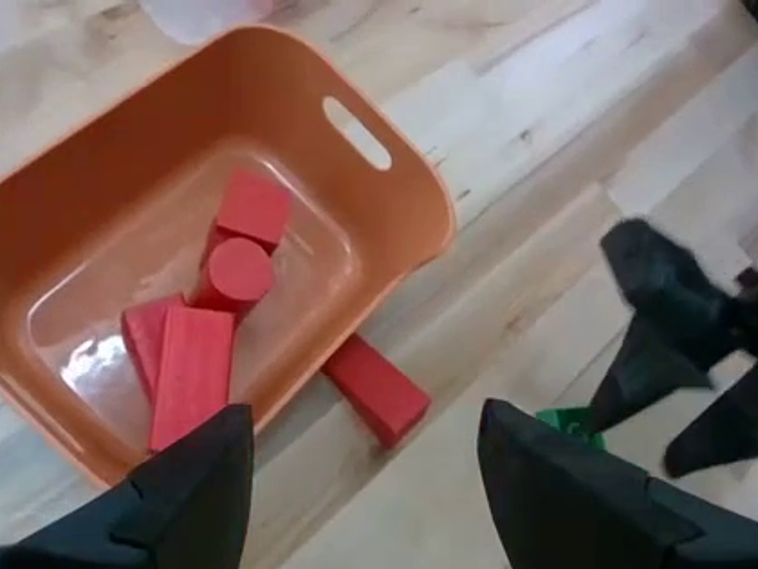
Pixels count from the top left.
| jaw tip to the orange bin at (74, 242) distance (cm) | 23.3 |
| claw tip to the red block at (387, 398) distance (cm) | 21.0 |
